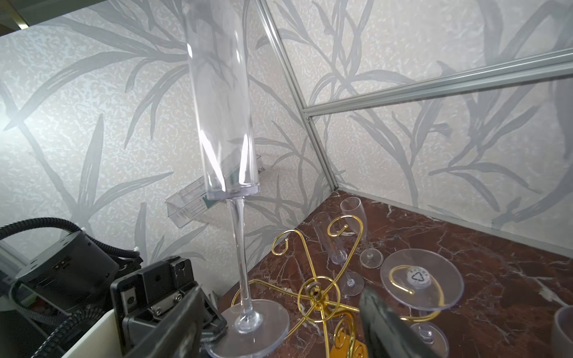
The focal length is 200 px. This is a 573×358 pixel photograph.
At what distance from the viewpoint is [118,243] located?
2.200ft

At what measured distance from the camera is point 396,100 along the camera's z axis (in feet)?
1.745

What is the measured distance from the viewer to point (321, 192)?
104.4 cm

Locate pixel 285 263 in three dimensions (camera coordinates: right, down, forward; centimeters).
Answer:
(2.3, 30.1, 77.6)

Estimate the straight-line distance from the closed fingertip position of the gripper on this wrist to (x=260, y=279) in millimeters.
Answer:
747

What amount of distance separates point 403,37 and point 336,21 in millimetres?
199

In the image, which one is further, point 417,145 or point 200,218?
point 200,218

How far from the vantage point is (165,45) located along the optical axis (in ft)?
2.116

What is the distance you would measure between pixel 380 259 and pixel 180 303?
65.9cm

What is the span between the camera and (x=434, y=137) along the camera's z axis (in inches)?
21.45

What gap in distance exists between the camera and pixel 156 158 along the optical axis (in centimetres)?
68.3

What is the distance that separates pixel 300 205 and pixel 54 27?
0.972 metres

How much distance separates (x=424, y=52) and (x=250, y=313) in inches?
23.47

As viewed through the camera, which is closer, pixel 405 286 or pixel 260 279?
pixel 405 286

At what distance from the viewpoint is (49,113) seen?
1.798ft

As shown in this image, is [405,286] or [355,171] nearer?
[405,286]

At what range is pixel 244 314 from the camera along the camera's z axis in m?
0.171

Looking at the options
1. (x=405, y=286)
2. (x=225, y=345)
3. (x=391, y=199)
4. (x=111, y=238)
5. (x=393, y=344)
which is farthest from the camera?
(x=391, y=199)

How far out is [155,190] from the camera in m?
0.698

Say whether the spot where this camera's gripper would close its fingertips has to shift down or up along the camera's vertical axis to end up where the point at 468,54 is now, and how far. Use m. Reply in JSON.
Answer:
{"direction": "up", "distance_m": 0.289}

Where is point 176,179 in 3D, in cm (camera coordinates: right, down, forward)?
(-36.7, -0.4, 72.2)

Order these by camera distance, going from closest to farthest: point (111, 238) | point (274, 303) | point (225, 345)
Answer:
point (225, 345) < point (274, 303) < point (111, 238)

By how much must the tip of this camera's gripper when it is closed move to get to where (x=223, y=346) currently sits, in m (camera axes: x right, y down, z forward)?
(-0.041, 0.068, 0.059)

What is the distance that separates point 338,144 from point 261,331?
80.3 cm

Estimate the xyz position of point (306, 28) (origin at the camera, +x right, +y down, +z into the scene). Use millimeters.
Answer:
(93, -473, 667)

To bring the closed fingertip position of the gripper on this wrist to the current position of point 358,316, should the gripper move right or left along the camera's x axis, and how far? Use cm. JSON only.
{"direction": "right", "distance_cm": 3.4}

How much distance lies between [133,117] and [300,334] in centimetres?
78.3
